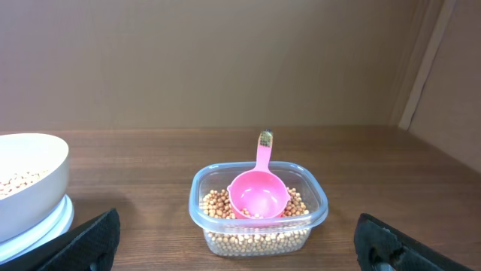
Based on this wrist cam shot, is the pink scoop at (258, 189) left of where the TCP is now?
no
The pink scoop at (258, 189) — how far ahead of the fingertips along the approach axis? Reply in plain English.
Close to 20.3 cm.
Exercise: find the lateral displacement from the fingertips to the white bowl at (32, 151). Reply in plain English.
Something like 29.4 cm left.
I'd like the distance from the camera to the white bowl at (32, 151). Reply in plain English.
That's 34.4 cm.
